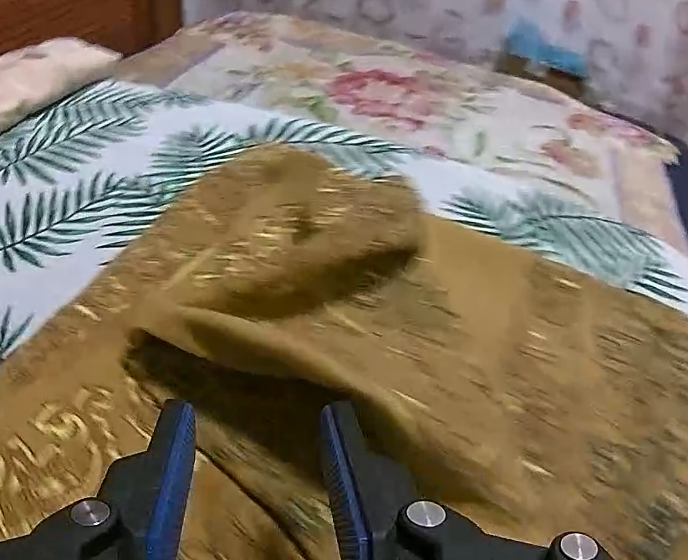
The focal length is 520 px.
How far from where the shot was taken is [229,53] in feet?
4.016

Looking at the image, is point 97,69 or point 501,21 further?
point 501,21

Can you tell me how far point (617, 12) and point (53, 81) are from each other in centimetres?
190.6

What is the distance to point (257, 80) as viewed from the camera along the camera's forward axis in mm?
1144

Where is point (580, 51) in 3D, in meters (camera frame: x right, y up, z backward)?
(0.920, 0.845, -1.717)

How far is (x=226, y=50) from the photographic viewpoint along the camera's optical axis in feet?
4.062

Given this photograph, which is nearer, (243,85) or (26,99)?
(26,99)

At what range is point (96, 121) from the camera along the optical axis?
0.403m

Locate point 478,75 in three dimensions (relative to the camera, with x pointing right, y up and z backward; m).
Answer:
(0.377, 0.542, -1.319)

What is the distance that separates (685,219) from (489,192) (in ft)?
2.828

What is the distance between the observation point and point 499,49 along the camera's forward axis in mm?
1839

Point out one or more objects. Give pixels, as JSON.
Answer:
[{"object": "cloth", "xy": [345, 351]}]

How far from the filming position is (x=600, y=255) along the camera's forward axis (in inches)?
14.98

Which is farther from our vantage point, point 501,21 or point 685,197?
point 501,21

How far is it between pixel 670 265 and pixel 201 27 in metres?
1.367

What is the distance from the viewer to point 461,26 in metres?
1.838

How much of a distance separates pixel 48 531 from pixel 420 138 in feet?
3.353

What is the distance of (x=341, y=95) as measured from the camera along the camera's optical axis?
44.49 inches
